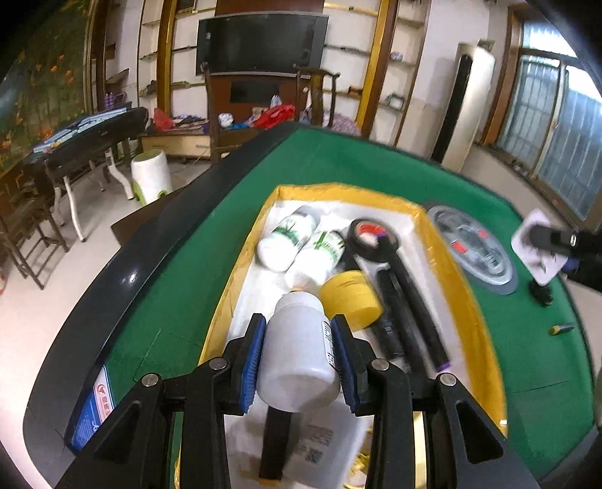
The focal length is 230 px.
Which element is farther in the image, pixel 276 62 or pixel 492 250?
pixel 276 62

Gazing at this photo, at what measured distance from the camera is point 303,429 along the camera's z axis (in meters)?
0.103

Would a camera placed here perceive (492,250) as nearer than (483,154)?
Yes

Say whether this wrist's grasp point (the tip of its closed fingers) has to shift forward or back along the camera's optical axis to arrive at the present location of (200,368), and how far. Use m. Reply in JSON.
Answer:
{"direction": "back", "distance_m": 0.058}

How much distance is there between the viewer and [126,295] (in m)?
0.157

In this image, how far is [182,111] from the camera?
203.8cm

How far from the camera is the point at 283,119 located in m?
1.785

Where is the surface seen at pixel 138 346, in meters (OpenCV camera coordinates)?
(-0.118, 0.065, 0.134)

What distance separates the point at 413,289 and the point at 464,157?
213.2cm

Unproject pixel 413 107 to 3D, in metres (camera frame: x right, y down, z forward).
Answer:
(1.113, -1.462, 1.663)

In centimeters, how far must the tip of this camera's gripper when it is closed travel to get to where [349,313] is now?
3.9

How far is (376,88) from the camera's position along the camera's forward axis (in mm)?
1586

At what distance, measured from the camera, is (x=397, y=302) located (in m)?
0.183

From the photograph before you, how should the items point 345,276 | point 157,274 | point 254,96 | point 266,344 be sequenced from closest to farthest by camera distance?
point 266,344
point 345,276
point 157,274
point 254,96

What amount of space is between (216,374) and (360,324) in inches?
4.67

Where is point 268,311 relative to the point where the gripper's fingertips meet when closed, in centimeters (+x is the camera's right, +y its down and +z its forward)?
(-2.2, 0.4, 4.1)

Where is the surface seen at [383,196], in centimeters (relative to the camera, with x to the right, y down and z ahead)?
(10.2, -7.5, 25.4)

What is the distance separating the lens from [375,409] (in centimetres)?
6.4

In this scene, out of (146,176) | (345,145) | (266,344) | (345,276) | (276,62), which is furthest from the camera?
(276,62)

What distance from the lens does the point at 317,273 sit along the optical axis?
17.6 centimetres

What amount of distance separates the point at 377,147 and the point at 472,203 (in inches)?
12.34

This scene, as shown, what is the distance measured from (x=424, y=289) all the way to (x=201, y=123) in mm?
2523

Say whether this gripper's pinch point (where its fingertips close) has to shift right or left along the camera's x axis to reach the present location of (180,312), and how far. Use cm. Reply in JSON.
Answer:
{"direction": "left", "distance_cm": 9.2}

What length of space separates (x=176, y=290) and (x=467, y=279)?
1.077 ft

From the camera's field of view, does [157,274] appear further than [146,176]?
No

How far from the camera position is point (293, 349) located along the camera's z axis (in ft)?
0.280

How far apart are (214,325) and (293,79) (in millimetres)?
2349
